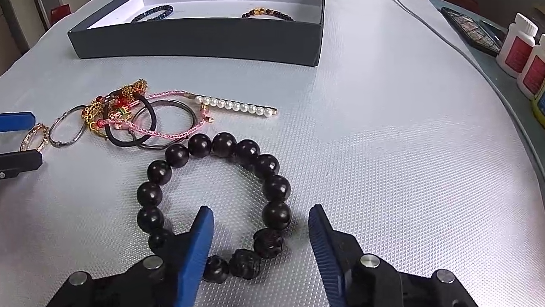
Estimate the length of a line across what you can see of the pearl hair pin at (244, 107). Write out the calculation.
Real size ≈ 5.9 cm
Endpoints: (195, 99), (277, 113)
Size in pixels = sqrt((277 - 195)^2 + (113 - 99)^2) = 83 px
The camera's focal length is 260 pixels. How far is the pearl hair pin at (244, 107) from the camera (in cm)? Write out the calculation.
Depth = focal length * real size / size in pixels = 260 * 5.9 / 83 = 18.5 cm
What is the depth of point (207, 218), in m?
0.108
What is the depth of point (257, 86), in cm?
19.9
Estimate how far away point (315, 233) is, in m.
0.107
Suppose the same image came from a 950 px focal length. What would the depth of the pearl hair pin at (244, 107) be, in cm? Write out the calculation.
Depth = focal length * real size / size in pixels = 950 * 5.9 / 83 = 67.5 cm
